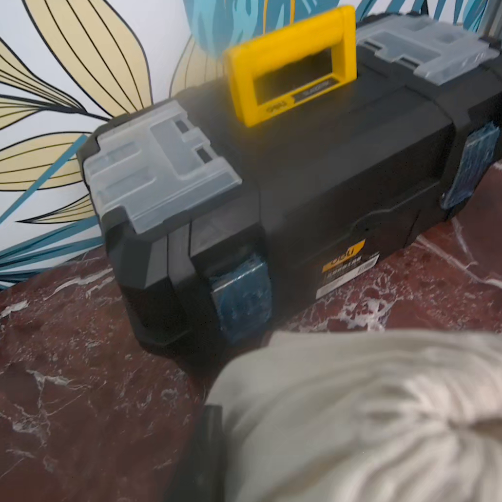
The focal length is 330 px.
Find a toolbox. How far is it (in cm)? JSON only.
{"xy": [265, 183], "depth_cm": 23.6}
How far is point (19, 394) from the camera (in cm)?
34.7
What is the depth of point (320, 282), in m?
0.331
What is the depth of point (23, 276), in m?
0.441
